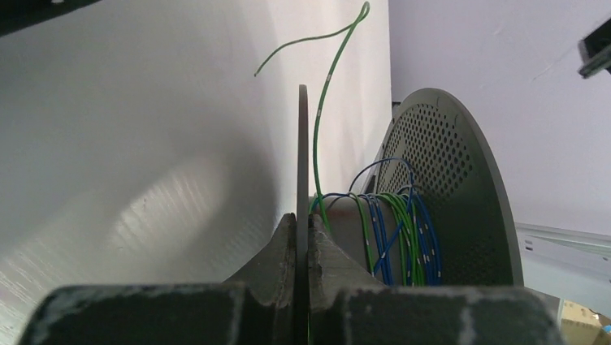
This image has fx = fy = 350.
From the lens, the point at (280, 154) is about 0.280m away.
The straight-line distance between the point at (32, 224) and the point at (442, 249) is 0.157m.
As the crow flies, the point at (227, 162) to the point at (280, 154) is 0.069m.
